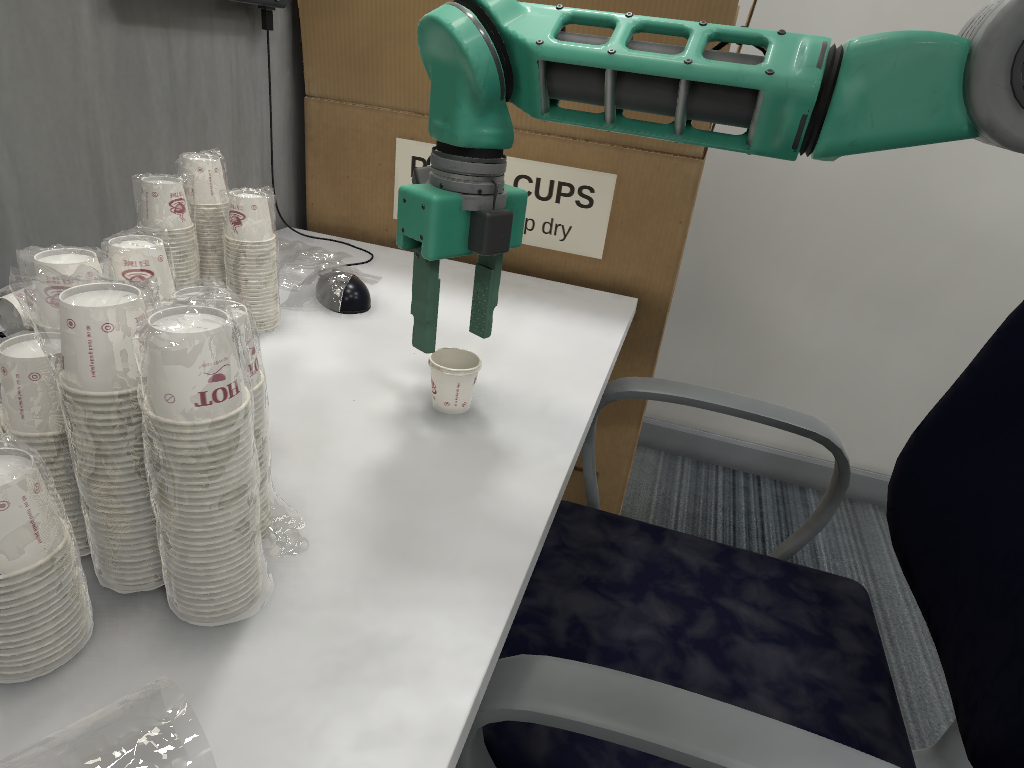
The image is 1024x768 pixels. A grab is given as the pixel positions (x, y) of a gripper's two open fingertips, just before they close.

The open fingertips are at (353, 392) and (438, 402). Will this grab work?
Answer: No

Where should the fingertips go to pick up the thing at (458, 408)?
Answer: [[410, 391], [493, 399]]

